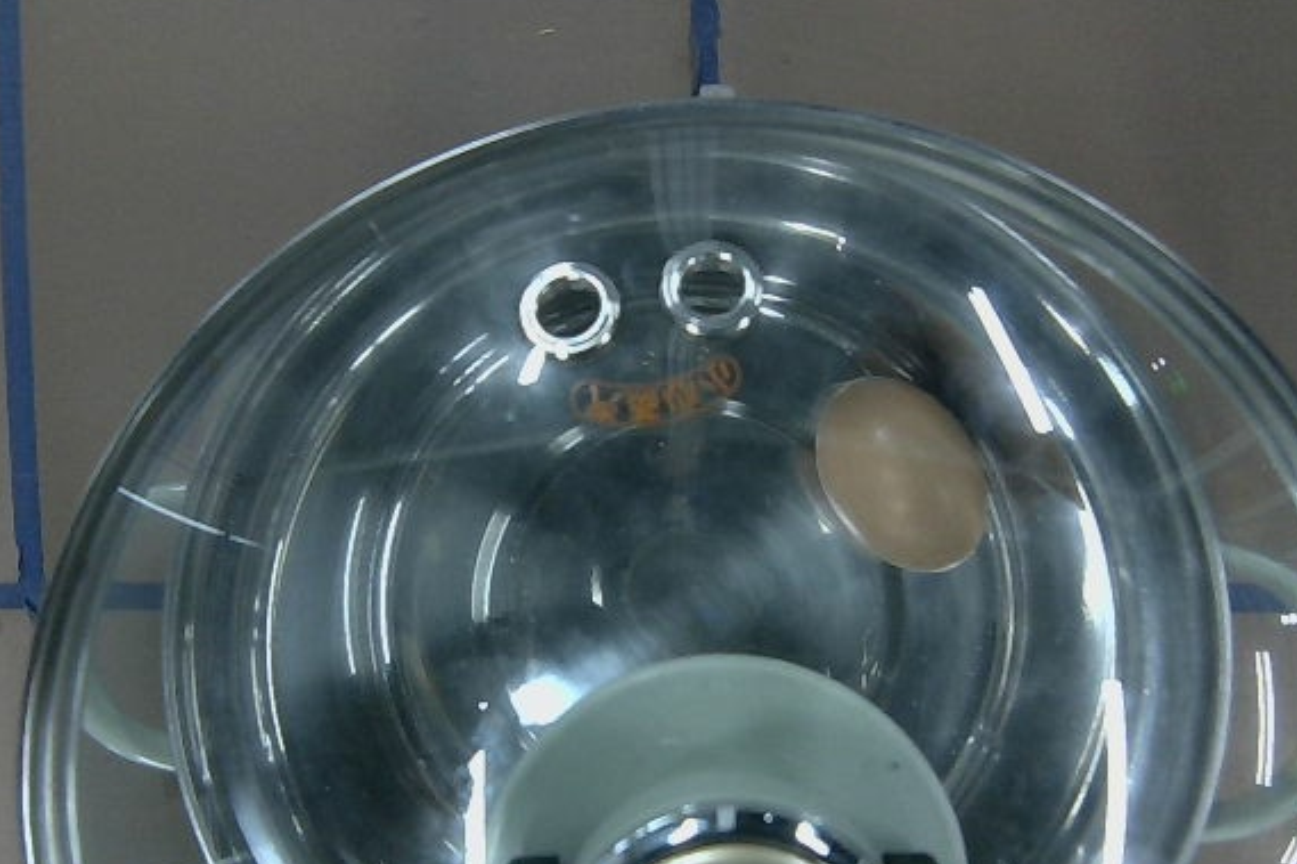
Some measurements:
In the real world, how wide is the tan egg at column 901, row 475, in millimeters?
I'd put it at 52 mm.
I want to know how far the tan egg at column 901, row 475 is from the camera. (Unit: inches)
It's about 10.5 in away.
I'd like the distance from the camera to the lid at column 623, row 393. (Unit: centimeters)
26.9 cm or so.
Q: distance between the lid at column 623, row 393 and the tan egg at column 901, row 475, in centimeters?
Around 7.3 cm.
